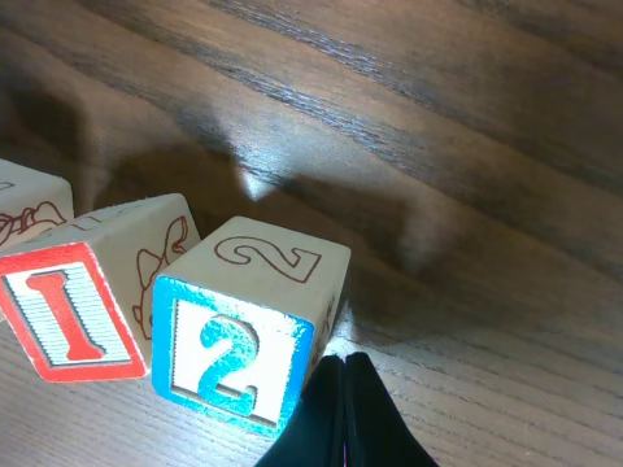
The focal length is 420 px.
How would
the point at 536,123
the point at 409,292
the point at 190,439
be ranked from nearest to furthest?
the point at 536,123 < the point at 409,292 < the point at 190,439

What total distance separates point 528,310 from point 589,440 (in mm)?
39

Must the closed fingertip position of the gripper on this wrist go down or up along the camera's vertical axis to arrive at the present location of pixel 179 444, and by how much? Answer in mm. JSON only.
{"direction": "down", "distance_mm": 34}

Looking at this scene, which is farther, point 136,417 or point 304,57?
point 136,417

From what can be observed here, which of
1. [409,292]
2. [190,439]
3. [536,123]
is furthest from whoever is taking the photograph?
[190,439]

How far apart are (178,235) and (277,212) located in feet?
0.075

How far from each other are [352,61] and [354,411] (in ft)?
0.207

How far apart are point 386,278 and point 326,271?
0.018 meters

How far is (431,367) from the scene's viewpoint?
100 millimetres

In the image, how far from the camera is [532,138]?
0.247ft

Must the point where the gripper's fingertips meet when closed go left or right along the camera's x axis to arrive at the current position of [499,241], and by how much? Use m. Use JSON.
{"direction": "right", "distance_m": 0.033}

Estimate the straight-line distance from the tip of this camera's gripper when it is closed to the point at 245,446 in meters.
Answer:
0.054

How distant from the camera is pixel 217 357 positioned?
0.076 m

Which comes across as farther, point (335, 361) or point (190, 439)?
point (190, 439)

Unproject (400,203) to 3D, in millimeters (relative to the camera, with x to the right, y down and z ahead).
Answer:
(19, -6, 88)

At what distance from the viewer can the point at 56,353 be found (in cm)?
8.9

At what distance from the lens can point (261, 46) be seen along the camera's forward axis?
84 millimetres

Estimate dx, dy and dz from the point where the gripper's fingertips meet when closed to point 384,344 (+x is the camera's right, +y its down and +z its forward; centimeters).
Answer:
(1.2, -0.7, 0.7)

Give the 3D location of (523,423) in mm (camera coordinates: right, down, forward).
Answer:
(52, 46, 99)

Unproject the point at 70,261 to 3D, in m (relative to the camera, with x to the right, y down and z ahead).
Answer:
(-0.043, 0.005, 0.078)

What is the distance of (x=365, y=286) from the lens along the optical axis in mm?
97

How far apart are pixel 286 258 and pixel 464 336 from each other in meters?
0.045

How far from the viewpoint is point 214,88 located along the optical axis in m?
0.090

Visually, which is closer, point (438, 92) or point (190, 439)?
point (438, 92)

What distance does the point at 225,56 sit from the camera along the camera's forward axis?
87 mm

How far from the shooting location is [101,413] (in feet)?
0.473

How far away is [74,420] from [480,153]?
157 mm
